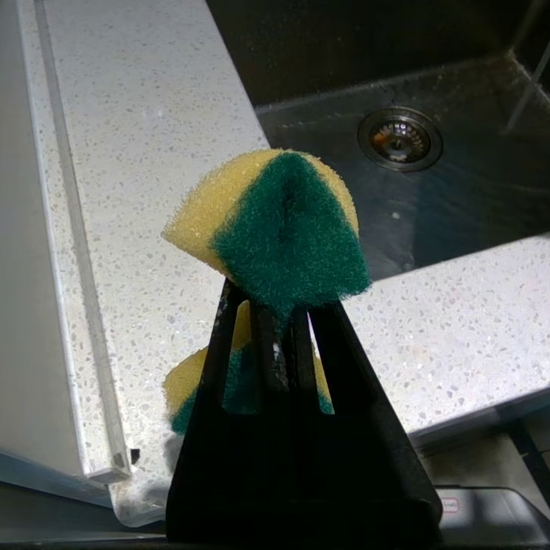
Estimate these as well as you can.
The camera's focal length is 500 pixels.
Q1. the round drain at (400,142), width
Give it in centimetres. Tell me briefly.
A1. I'd say 11.7 centimetres.

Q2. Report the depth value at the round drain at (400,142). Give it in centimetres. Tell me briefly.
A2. Roughly 69.6 centimetres.

